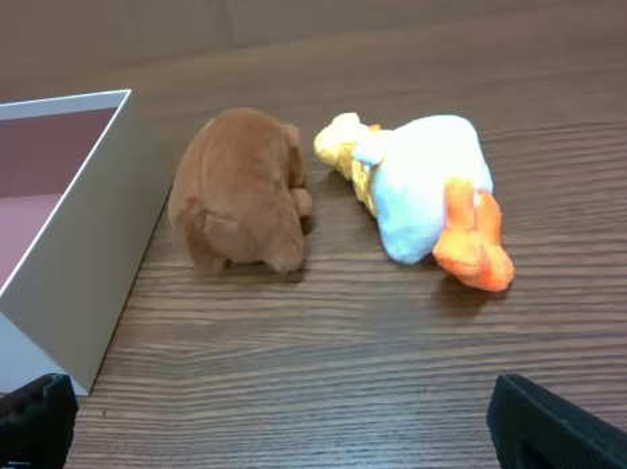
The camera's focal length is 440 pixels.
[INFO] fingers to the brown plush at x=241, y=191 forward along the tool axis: 17 cm
